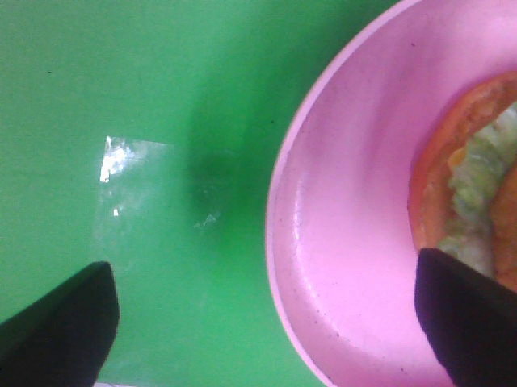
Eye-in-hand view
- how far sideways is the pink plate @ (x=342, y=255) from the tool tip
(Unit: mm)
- Right 35 millimeters.
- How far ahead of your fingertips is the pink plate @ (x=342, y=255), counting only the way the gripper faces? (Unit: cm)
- 6.5 centimeters.
